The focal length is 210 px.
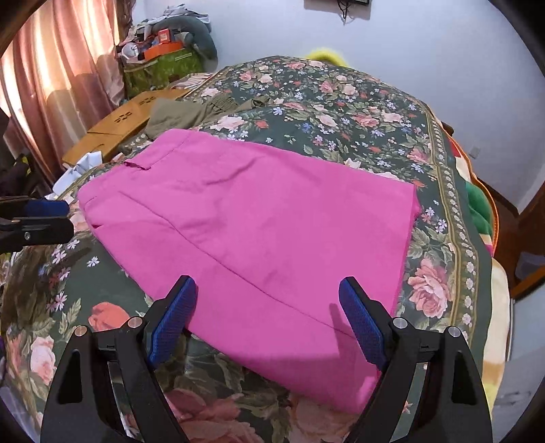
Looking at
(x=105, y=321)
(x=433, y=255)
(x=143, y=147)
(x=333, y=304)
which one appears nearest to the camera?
(x=105, y=321)

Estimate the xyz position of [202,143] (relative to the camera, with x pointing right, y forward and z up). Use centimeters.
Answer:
(-8.3, 25.1, 10.9)

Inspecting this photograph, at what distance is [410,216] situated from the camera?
191 millimetres

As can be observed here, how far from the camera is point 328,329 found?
11.4 cm

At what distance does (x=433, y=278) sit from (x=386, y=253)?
5.8 cm

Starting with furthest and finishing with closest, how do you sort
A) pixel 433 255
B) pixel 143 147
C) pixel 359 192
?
pixel 143 147 → pixel 359 192 → pixel 433 255

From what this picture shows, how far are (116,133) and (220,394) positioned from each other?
2.467 feet

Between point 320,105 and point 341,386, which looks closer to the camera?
point 341,386

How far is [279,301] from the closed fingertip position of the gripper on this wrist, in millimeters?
13

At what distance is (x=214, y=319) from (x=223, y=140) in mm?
237

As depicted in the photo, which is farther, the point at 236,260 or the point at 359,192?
the point at 359,192

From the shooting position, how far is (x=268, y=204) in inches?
7.40

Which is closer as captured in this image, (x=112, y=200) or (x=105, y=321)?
(x=105, y=321)

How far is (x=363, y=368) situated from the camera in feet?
0.32

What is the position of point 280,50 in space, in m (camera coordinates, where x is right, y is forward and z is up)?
(0.101, 1.081, 1.225)

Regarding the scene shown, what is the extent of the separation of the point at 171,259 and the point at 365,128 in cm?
43.6

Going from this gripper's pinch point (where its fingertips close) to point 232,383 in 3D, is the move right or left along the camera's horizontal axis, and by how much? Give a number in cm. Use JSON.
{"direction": "left", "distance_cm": 1.9}

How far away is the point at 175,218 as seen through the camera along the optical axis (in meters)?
0.15

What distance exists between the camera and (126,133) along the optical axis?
1.662ft

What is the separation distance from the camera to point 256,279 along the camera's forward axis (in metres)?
0.13

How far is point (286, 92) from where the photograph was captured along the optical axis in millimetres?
522

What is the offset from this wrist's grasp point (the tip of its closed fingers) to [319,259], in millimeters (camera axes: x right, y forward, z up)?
(39, 27, 11)

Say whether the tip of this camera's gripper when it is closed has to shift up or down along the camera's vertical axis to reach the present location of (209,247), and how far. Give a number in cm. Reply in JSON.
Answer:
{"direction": "up", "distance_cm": 2.3}

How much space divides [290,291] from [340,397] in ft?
0.25

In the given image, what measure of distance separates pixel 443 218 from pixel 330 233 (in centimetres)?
16.8

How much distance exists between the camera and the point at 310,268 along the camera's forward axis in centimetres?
15.0

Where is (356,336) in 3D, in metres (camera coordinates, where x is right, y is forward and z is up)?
(0.043, 0.084, -0.052)
